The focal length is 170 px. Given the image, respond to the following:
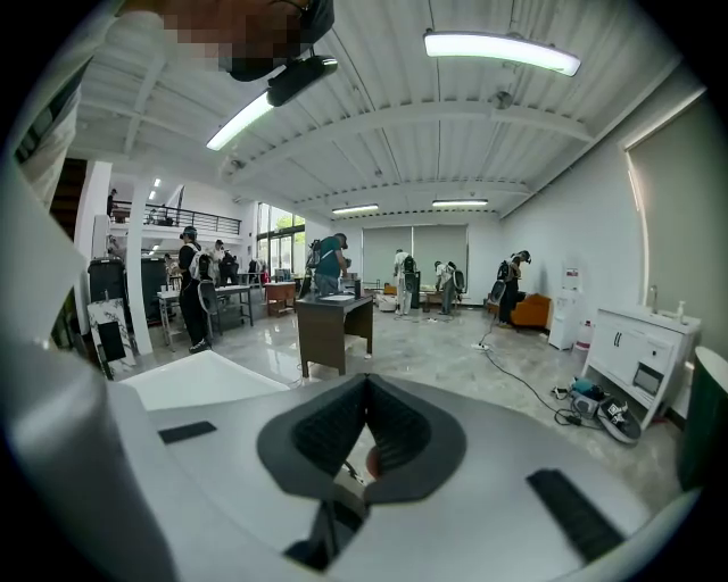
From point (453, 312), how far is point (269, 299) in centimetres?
467.8

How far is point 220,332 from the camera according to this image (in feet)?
7.723

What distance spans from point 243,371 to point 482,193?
4880 millimetres

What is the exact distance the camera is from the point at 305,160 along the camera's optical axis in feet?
7.905

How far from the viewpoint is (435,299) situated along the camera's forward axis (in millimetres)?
4855

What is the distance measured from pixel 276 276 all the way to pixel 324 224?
2.168 metres

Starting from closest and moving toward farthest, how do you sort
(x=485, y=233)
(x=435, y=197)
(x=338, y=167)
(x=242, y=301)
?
(x=338, y=167), (x=242, y=301), (x=435, y=197), (x=485, y=233)

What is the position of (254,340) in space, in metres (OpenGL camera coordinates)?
(-1.778, -0.776, -2.342)

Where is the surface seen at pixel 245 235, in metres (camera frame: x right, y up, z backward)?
(-4.238, 1.900, -5.033)

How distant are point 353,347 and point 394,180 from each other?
10.775ft

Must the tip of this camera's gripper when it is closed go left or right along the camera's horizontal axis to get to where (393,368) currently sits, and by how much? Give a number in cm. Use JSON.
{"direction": "right", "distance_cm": 27.5}

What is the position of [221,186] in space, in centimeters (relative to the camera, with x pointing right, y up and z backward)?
(-280.8, 199.1, -238.1)

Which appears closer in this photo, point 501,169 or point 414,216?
point 501,169

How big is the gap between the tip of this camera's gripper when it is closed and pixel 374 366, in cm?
186.1

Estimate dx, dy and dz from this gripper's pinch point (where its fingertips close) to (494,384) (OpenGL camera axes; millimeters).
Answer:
(1199, -837, -1181)

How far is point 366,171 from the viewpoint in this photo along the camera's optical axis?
2.841 metres

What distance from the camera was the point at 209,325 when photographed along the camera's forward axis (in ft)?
7.024

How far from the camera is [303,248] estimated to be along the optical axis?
15.946 ft

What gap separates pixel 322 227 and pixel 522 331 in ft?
18.414

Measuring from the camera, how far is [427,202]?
13.389ft

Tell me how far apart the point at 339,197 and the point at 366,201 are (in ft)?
2.354

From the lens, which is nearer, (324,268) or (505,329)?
(324,268)

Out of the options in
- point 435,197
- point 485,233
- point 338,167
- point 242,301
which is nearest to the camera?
point 338,167

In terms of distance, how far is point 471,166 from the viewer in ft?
7.770

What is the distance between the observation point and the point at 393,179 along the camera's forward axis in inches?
123.25

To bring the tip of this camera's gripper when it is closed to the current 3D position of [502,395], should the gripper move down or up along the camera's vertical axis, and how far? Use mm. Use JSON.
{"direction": "down", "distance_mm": 856}

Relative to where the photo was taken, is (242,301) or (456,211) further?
(456,211)
